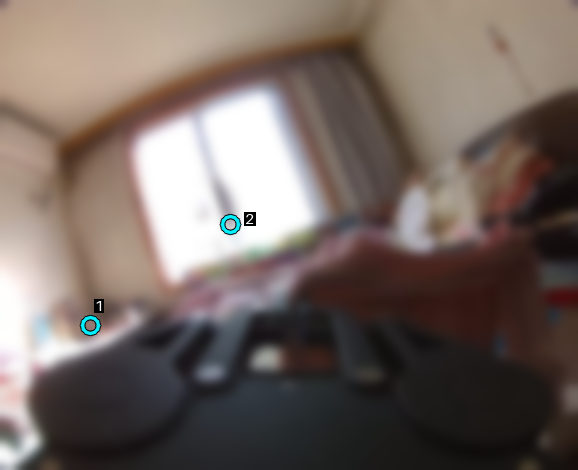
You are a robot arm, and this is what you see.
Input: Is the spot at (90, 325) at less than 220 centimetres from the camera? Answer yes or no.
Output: Yes.
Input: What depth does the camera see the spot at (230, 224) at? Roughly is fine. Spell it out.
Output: Two hundred five centimetres.
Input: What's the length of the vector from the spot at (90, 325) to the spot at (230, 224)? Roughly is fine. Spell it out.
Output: One hundred thirty-seven centimetres.
